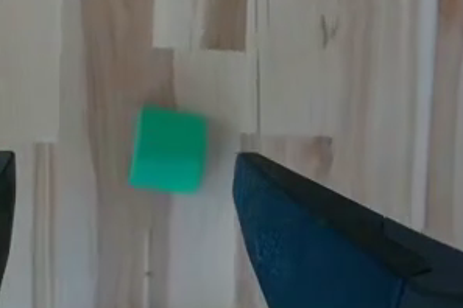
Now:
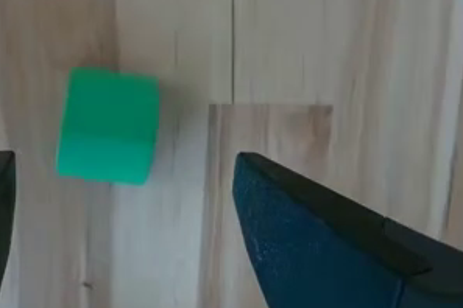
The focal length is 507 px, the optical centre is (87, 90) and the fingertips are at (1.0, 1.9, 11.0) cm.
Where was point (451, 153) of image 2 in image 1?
[425, 173]
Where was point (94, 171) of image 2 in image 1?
[157, 183]
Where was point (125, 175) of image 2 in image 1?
[181, 186]
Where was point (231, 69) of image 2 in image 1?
[257, 109]
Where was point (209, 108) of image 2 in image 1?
[241, 137]
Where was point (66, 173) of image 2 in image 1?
[136, 184]
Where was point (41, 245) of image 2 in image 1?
[114, 241]
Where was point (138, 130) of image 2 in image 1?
[190, 153]
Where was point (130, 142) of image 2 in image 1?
[184, 161]
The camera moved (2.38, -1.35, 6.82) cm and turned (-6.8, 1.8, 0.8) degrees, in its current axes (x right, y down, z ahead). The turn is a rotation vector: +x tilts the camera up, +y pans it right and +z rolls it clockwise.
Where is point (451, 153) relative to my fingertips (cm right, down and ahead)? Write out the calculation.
Same point in image 1: (425, 173)
Lens distortion: small
With the camera's turn undone = (425, 173) rotated by (6.8, -1.8, -0.8) degrees = (399, 107)
Disparity in x = 399 - 451 = -52 px
Pixels from centre = 399 - 87 = 312 px
Depth = (focal length * move right - pixels from centre * move ahead) / disparity = (507 * 2.38 - 312 * 6.82) / (-52) = (1206.66 - 2127.84) / (-52) = -921.18 / (-52) = 17.7 cm
Right of the camera ≈ 12.9 cm
Down from the camera ≈ 2.2 cm
Offset = (right, down, depth) - fingertips = (12.9, 2.2, 17.7) - (1.0, 1.9, 11.0) = (11.9, 0.3, 6.7) cm
Is that point where the fingertips would close? no
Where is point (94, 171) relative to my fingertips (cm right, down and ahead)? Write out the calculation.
Same point in image 1: (157, 183)
Lens distortion: small
With the camera's turn undone = (157, 183) rotated by (6.8, -1.8, -0.8) degrees = (141, 121)
Disparity in y = 121 - 171 = -50 px
Pixels from centre = 121 - 90 = 31 px
Depth = (focal length * move down - pixels from centre * move ahead) / disparity = (507 * (-1.35) - 31 * 6.82) / (-50) = (-684.45 - 211.42) / (-50) = -895.87 / (-50) = 17.9 cm
Right of the camera = (x - centre x) * depth / focal length = (94 - 87) * 17.9 / 507 = 0.2 cm
Down from the camera = (y - centre y) * depth / focal length = (171 - 90) * 17.9 / 507 = 2.9 cm
Offset = (right, down, depth) - fingertips = (0.2, 2.9, 17.9) - (1.0, 1.9, 11.0) = (-0.8, 1.0, 6.9) cm
Is that point where the fingertips would close? no
